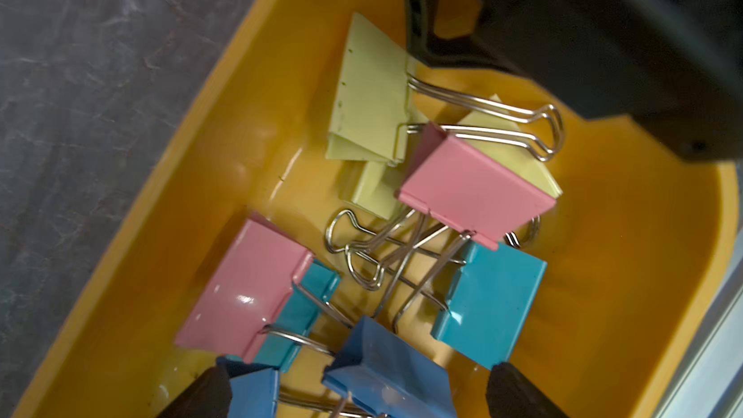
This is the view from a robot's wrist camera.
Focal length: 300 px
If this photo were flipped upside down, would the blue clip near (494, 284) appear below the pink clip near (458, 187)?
no

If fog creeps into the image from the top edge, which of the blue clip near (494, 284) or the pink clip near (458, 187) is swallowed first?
the pink clip

